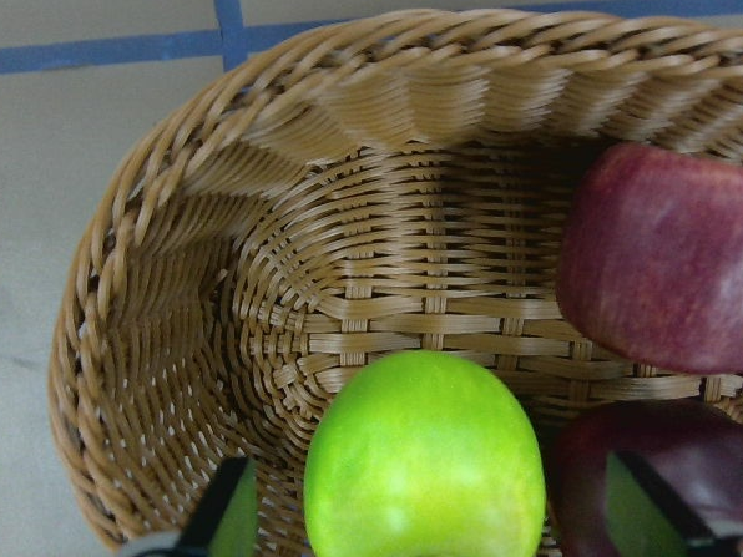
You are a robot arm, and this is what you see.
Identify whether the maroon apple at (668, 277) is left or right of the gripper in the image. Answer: right
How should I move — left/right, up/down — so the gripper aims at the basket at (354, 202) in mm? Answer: left by 24, then up by 72
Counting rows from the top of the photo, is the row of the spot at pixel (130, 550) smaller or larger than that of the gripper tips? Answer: larger
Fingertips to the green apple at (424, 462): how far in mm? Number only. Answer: 12
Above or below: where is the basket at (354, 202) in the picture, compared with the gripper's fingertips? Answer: above
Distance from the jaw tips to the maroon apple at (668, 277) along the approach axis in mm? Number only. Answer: 23
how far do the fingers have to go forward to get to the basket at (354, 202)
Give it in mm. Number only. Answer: 76
